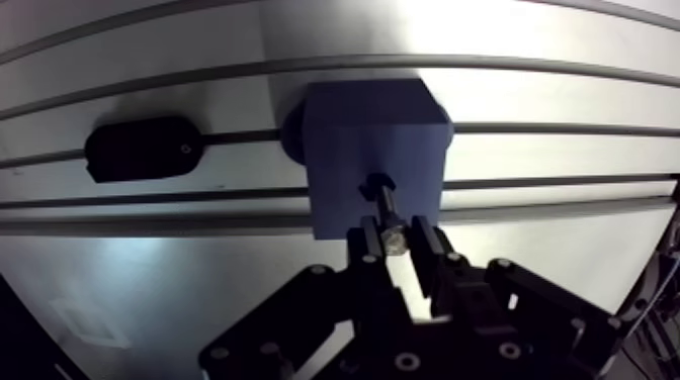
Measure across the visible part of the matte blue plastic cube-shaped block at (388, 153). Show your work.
True size ~ 7.4 cm
Opposite edges: (306, 163), (447, 146)
Apparent size = sqrt((447 - 306)**2 + (163 - 146)**2) = 142 px
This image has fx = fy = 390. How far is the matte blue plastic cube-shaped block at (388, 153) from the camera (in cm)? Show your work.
Depth = focal length * true size / apparent size = 390 * 7.4 / 142 = 20.3 cm
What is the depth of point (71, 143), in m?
0.274
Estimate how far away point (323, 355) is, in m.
0.411
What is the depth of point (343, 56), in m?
0.241
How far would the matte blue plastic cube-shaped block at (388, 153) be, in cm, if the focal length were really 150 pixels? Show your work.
Depth = focal length * true size / apparent size = 150 * 7.4 / 142 = 7.8 cm
